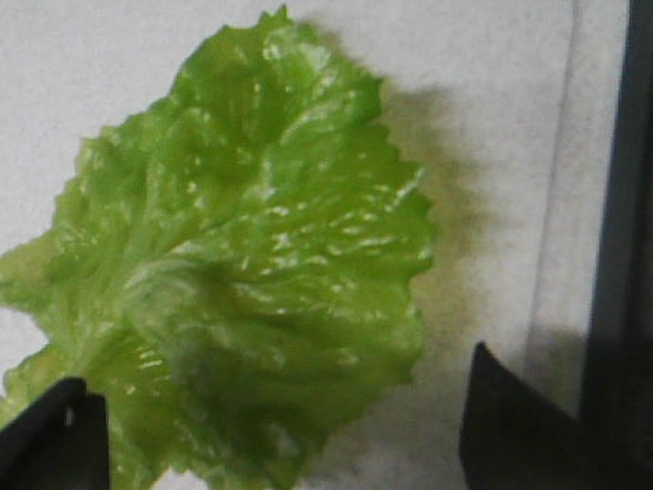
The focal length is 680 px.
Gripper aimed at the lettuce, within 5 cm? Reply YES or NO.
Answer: YES.
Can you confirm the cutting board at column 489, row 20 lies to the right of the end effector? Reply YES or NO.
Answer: YES.
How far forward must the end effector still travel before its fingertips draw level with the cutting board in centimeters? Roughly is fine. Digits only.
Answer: 6
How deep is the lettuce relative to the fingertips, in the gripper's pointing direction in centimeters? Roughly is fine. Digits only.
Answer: 4
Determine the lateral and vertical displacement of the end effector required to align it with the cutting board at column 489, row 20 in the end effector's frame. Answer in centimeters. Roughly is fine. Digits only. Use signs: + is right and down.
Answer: [5, -6]
